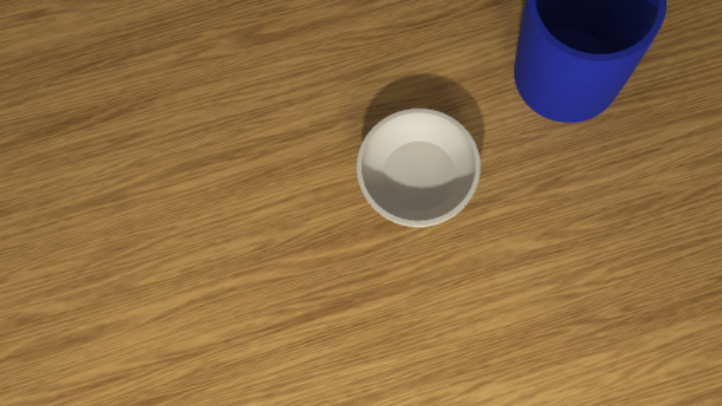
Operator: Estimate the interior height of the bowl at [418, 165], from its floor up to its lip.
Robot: 0.02 m.
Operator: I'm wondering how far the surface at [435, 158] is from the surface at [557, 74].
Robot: 0.12 m.
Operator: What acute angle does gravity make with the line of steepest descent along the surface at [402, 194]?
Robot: 90°.
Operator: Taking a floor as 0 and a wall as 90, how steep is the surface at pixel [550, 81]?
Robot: 89°.
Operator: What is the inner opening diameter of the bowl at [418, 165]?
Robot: 0.09 m.
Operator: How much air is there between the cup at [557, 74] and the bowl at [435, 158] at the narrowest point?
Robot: 0.06 m.
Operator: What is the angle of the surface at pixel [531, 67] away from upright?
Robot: 1°.
